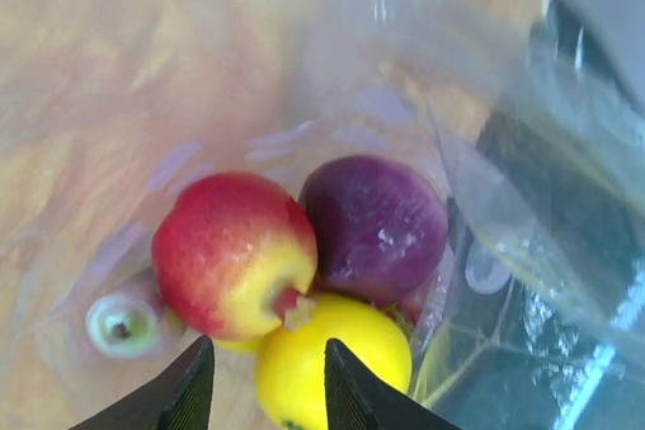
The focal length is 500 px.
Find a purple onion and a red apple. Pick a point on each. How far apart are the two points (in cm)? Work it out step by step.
Purple onion: at (379, 216), depth ≈ 22.6 cm
Red apple: at (234, 250), depth ≈ 20.9 cm
Difference across the image ≈ 6.7 cm
Depth difference = 22.6 - 20.9 = 1.7 cm
Distance = √(difference across the image² + depth difference²) = √(6.7² + 1.7²) = 6.9 cm
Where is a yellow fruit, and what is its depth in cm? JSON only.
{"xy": [291, 392], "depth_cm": 23.1}
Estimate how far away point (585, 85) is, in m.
0.303
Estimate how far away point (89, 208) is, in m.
0.345
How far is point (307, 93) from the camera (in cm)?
32.2
